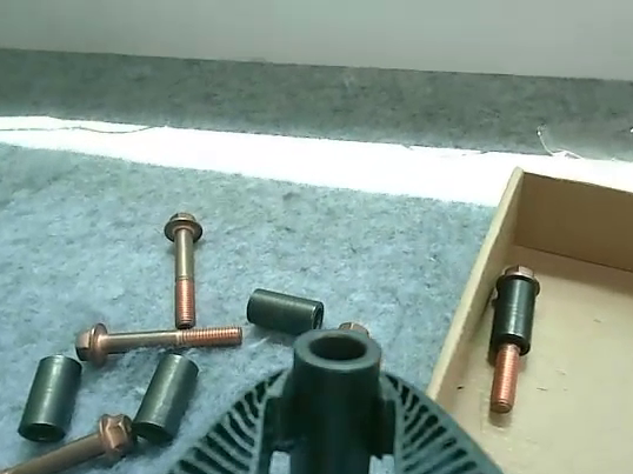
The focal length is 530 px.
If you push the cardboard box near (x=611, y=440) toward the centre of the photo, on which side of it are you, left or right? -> right
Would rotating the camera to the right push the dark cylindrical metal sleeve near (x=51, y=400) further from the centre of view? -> yes
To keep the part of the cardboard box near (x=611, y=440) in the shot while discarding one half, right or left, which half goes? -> left
